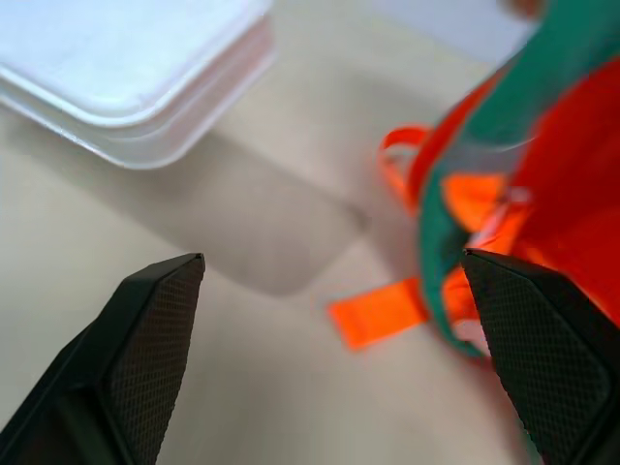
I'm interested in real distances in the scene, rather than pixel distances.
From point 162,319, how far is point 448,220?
0.14 meters

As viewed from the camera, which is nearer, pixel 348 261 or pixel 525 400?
pixel 525 400

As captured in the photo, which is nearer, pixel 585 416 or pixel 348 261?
pixel 585 416

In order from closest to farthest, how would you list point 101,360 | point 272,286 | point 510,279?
1. point 101,360
2. point 510,279
3. point 272,286

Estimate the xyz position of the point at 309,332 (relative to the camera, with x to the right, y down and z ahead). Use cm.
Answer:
(0.3, 5.2, 19.8)

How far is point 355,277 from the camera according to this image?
225 mm

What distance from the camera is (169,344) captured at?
75 millimetres

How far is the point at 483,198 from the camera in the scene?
169mm

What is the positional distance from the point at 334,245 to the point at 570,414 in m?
0.18

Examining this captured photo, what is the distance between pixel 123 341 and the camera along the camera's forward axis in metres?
0.06

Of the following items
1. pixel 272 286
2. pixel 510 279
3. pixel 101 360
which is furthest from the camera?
pixel 272 286

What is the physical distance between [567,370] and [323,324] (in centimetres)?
14.6

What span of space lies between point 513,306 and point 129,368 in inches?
2.89

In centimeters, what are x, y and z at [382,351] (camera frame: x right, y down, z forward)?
(4.1, 6.3, 20.0)

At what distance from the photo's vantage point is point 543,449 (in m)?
0.07

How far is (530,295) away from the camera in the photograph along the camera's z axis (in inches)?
2.82

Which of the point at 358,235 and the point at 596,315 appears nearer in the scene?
the point at 596,315

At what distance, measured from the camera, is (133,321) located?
6.4 centimetres

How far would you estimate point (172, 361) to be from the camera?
0.253ft

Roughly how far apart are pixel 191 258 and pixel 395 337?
0.476ft

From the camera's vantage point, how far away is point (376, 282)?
8.89 inches

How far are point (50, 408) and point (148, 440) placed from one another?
0.067 ft

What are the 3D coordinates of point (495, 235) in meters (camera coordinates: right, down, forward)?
(0.085, 0.002, 0.169)
